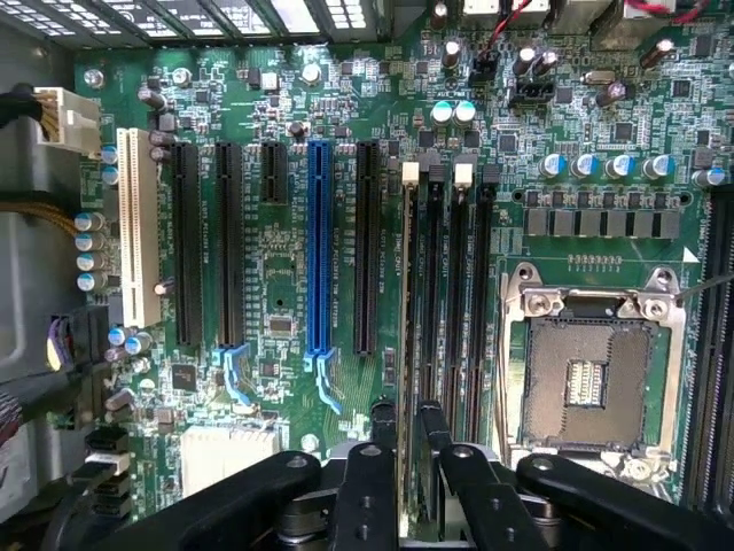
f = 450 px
(1) Depth estimate for the spot at pixel (257, 428), please. A rough figure will do.
Solution: 0.21 m
(2) Distance of the spot at pixel (568, 494) from camera < 0.064 m? Write 1 for yes and 0 for no.
Solution: 0
(3) camera to the spot at pixel (359, 222) distance pls
A rough figure will do.
Solution: 0.19 m
